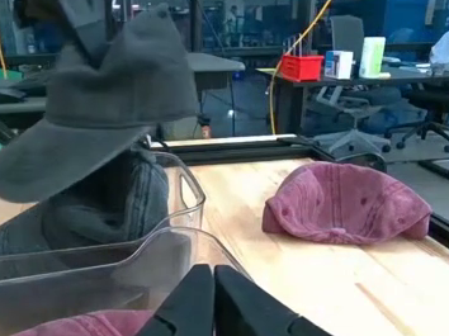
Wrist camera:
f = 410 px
What's the overall length of the maroon hat at [339, 203], in mm? Answer in a sentence.
Physically, the maroon hat at [339, 203] is about 177 mm in length.
Estimate the distance from the camera to the dark grey hat at [110, 102]. [mm] Answer in a sentence.
Looking through the camera, the dark grey hat at [110, 102] is about 307 mm away.
Please report the distance between the lens and the maroon hat at [339, 203]. [mm] Answer in a sentence.
The depth of the maroon hat at [339, 203] is 516 mm.
Estimate how far the dark grey hat at [110, 102] lies from the maroon hat at [339, 203] in the physical scene. [mm] Answer in a sentence.
Measured in 3D, the distance from the maroon hat at [339, 203] to the dark grey hat at [110, 102] is 336 mm.
